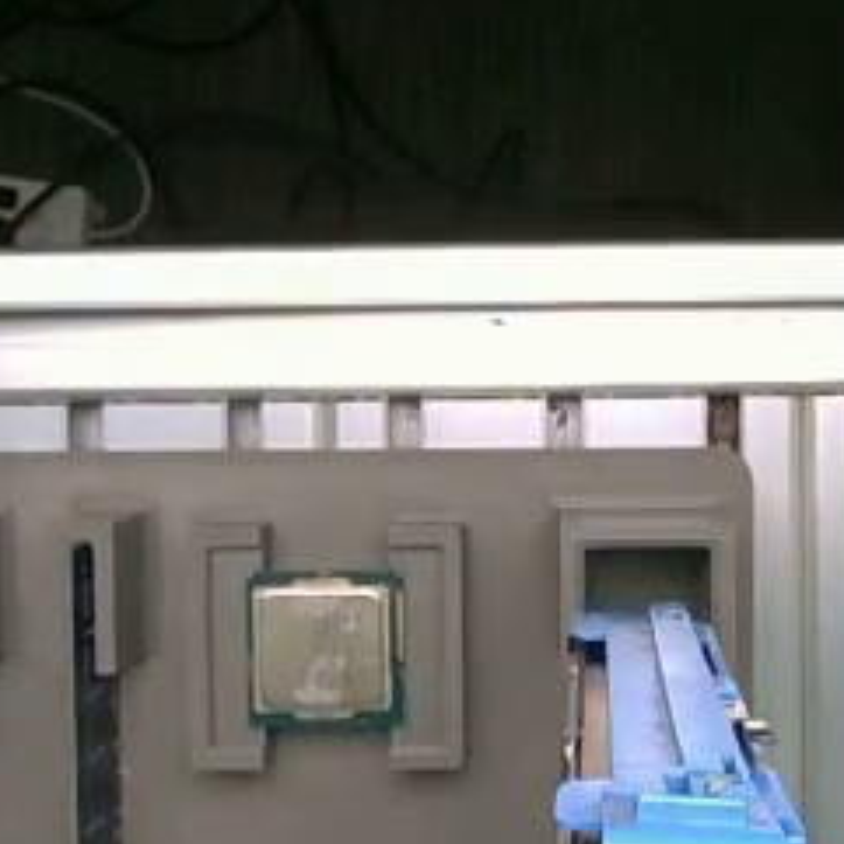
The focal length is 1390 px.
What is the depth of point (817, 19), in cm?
118.4
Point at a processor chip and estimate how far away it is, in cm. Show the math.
Location: (327, 642)
Edge pixels: (323, 576), (323, 723)
Apparent size = 723 - 576 = 147 px
True size ≈ 3.5 cm
Depth = focal length * true size / apparent size = 1390 * 3.5 / 147 = 33.1 cm
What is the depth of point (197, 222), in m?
1.172
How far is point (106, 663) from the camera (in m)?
0.316
